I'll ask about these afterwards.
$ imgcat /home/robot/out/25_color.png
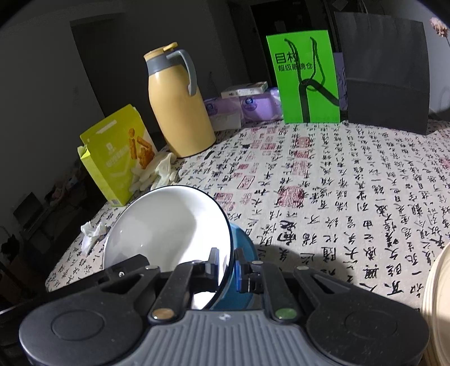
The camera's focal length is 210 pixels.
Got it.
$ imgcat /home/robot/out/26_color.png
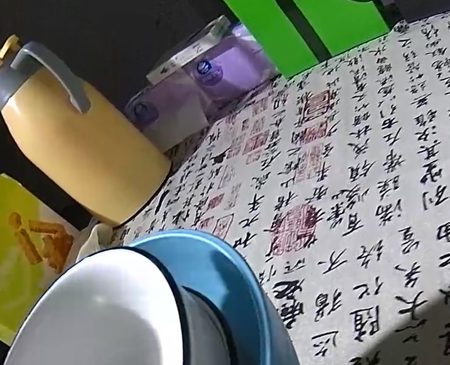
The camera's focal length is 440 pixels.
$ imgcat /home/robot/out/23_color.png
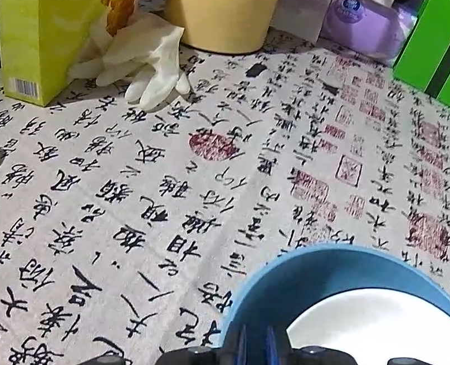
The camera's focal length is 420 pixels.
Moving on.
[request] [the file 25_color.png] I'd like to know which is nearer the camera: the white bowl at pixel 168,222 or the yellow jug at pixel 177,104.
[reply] The white bowl.
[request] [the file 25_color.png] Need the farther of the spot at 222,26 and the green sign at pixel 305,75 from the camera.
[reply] The spot at 222,26.
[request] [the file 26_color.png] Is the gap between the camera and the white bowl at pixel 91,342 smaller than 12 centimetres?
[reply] No.
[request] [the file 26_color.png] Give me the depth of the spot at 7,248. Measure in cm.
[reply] 58.0 centimetres.
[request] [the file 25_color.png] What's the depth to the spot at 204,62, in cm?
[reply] 242.7 centimetres.
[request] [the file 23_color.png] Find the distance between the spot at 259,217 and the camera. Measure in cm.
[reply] 33.2 centimetres.
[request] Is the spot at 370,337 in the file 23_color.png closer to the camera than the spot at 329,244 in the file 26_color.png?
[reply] Yes.
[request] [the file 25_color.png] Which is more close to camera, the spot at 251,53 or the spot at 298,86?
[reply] The spot at 298,86.
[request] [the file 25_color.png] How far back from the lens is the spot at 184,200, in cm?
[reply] 17.5 centimetres.
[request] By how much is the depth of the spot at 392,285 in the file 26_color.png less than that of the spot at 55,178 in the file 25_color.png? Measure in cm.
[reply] 152.4 centimetres.
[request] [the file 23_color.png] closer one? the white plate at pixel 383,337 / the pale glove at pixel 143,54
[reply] The white plate.
